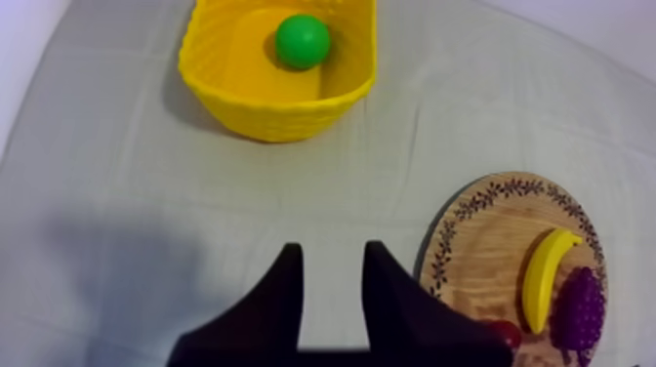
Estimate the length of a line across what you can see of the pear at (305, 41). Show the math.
Actual size: about 6.7 cm
Edge pixels: (274, 41), (330, 41)
Size in pixels = 330 - 274 = 56 px
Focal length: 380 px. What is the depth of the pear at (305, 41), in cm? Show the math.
Depth = focal length * actual size / size in pixels = 380 * 6.7 / 56 = 45.5 cm
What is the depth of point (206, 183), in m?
0.426
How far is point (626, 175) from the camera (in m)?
0.531
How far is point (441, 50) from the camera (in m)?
0.538
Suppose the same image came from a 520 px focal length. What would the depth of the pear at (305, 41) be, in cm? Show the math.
Depth = focal length * actual size / size in pixels = 520 * 6.7 / 56 = 62.2 cm
